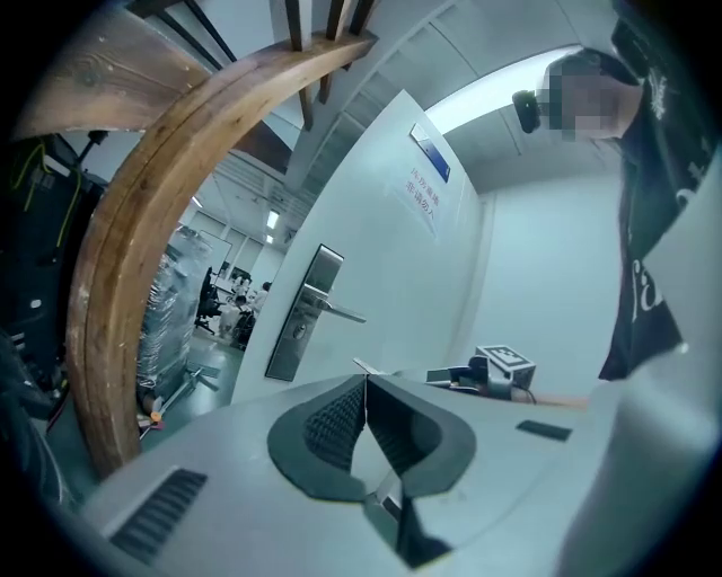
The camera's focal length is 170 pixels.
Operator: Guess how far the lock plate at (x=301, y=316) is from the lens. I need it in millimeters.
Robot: From the lens, the lock plate at (x=301, y=316) is about 391 mm away.
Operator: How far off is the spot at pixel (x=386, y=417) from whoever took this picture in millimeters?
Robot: The distance from the camera to the spot at pixel (x=386, y=417) is 82 mm.
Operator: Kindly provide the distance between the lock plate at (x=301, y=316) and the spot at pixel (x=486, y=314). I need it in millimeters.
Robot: Going straight from the lock plate at (x=301, y=316) to the spot at pixel (x=486, y=314) covers 897 mm.
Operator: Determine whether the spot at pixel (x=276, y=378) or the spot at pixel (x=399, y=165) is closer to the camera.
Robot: Measured from the camera, the closer of the spot at pixel (x=276, y=378) and the spot at pixel (x=399, y=165) is the spot at pixel (x=276, y=378).
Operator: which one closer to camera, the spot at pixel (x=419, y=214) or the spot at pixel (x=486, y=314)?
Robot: Comparing the spot at pixel (x=419, y=214) and the spot at pixel (x=486, y=314), the smaller distance from the camera belongs to the spot at pixel (x=419, y=214).
